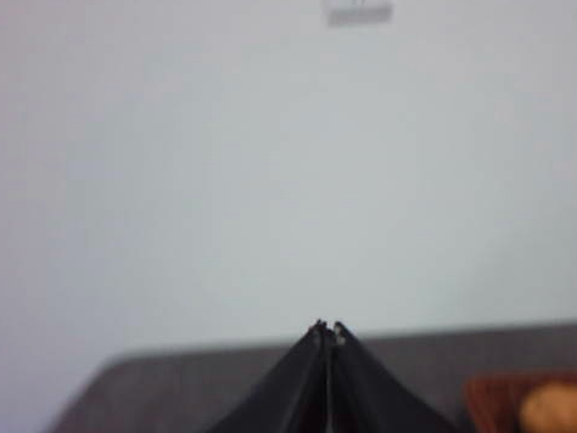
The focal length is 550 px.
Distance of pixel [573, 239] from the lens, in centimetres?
Around 77.7 cm.
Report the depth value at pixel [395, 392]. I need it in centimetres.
Looks like 9.4 cm.
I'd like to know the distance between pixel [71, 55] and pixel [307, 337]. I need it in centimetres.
Around 73.3 cm, point to point.
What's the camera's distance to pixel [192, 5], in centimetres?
That's 73.2 cm.
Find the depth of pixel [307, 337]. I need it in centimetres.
Roughly 12.0 cm from the viewpoint.
